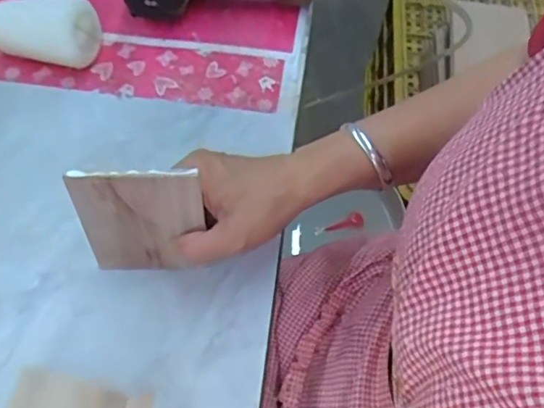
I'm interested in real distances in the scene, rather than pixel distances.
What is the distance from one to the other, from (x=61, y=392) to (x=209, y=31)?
0.382m

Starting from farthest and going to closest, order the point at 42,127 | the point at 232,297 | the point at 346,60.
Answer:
the point at 346,60, the point at 42,127, the point at 232,297

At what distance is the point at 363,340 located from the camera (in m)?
0.426

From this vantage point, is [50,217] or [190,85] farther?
[190,85]

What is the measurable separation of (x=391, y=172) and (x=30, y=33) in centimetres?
39.6

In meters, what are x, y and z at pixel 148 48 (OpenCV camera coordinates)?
(-0.129, -0.162, 0.565)

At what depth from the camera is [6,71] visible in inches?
21.70

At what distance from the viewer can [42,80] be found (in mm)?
544

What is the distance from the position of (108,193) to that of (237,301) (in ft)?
0.438

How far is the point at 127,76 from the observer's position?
539 millimetres

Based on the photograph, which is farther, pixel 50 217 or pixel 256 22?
pixel 256 22

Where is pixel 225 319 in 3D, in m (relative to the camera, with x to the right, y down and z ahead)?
(-0.036, 0.090, 0.420)

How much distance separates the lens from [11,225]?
456mm

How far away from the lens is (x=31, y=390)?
338mm

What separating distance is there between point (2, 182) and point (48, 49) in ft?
0.582

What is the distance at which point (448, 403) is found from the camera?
8.48 inches

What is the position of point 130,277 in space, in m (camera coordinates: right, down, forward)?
(-0.114, 0.059, 0.432)

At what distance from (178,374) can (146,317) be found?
0.164ft

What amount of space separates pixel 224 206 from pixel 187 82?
213mm

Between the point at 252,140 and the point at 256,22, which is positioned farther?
the point at 256,22

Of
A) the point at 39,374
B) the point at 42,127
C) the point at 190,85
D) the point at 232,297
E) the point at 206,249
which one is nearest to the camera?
the point at 39,374

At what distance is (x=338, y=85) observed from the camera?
1601 mm

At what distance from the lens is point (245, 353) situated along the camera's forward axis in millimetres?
410
